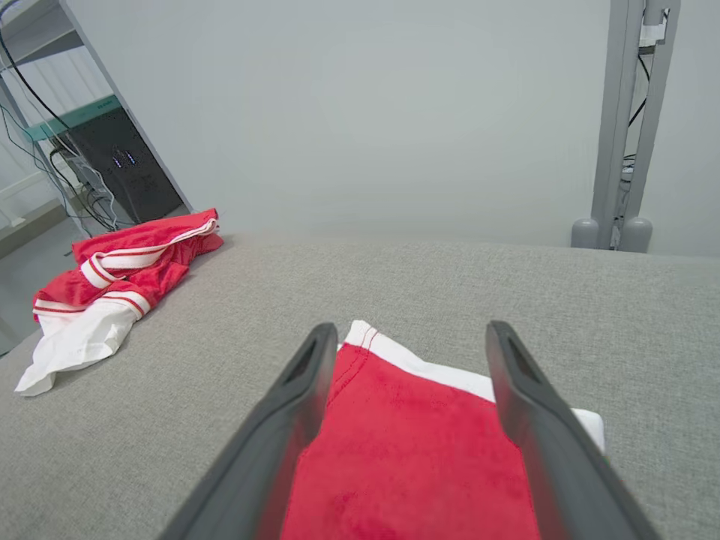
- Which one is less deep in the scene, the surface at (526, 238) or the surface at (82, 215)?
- The surface at (526, 238) is the nearer one.
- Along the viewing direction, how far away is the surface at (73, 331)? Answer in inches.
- Looks like 14.7 inches.
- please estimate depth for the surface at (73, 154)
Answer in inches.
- About 66.1 inches.
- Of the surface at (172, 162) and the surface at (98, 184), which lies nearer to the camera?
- The surface at (172, 162) is closer to the camera.
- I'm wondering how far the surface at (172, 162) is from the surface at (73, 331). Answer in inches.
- Roughly 28.0 inches in a straight line.
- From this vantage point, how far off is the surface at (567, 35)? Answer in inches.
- Looks like 17.1 inches.
